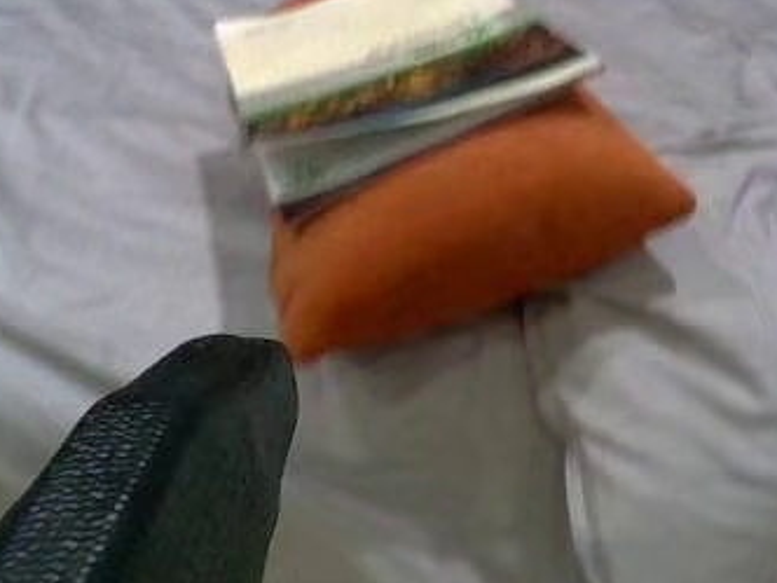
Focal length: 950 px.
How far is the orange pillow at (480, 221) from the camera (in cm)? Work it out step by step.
Actual size ≈ 21.4 cm
Endpoints: (280, 305), (647, 152)
Size in pixels = √((647 − 280)² + (305 − 152)²) = 398 px
Distance = focal length × actual size / size in pixels = 950 × 21.4 / 398 = 51.1 cm
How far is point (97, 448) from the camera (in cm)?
7.1
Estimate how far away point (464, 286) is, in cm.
51.5
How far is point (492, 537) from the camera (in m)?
0.582
